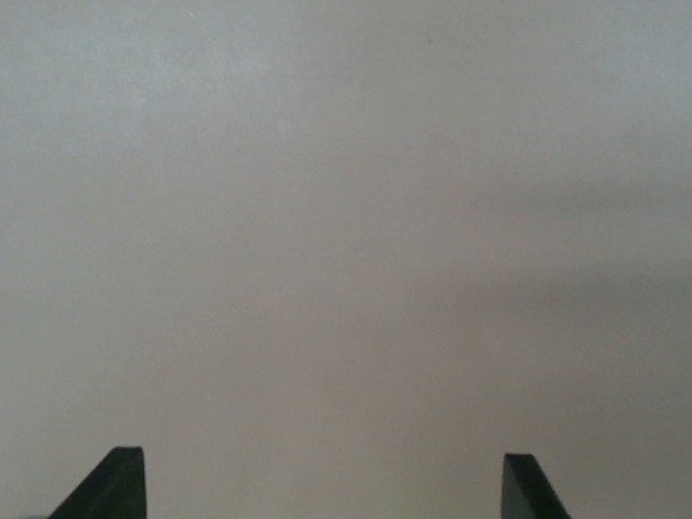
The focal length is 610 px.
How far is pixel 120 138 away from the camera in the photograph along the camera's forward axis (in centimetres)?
62.8

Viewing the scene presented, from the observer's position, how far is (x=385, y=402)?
0.684 m

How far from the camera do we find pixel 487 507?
0.709 metres

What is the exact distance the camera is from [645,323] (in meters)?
0.650

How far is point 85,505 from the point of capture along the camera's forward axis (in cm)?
12.2

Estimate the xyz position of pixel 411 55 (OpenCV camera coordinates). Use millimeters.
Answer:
(65, -201, 598)

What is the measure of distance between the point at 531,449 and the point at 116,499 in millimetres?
635

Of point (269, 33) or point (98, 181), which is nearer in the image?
point (269, 33)

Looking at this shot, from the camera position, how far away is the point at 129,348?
68.1 centimetres

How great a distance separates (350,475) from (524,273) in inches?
12.08

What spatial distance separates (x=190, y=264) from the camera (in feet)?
2.151

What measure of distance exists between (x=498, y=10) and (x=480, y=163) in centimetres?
14.9

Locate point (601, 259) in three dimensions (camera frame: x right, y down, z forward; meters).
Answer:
(0.272, 0.000, 0.637)

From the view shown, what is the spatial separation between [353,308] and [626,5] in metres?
0.407

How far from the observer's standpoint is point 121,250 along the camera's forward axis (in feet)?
2.149

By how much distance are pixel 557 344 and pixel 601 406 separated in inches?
3.67

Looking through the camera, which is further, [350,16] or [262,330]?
[262,330]

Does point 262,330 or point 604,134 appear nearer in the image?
point 604,134

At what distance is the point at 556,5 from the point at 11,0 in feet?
1.748

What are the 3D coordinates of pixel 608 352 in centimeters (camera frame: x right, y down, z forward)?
(28.8, 10.2, 65.9)

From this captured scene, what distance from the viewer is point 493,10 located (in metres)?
0.585
